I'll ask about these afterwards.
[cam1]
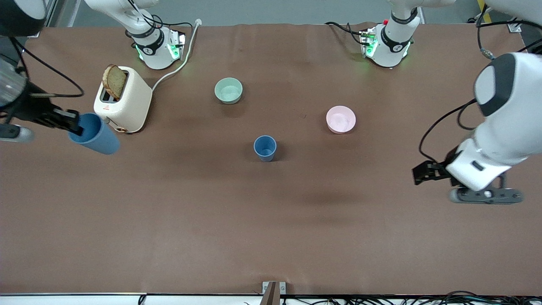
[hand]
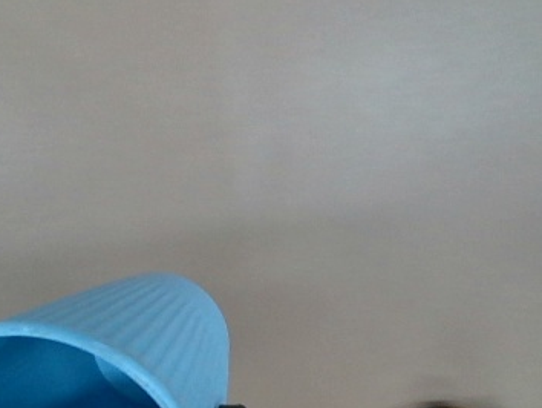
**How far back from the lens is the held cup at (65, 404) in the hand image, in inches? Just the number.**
7.9

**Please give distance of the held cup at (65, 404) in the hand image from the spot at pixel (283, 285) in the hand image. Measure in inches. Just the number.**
15.4

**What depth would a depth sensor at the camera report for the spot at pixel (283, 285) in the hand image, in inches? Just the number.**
22.9

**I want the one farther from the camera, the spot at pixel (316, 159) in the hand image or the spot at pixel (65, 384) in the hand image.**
spot at pixel (316, 159) in the hand image

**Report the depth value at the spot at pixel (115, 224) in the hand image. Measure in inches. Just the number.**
23.1

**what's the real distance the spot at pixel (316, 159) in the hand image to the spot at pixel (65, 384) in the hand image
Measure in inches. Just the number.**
15.6

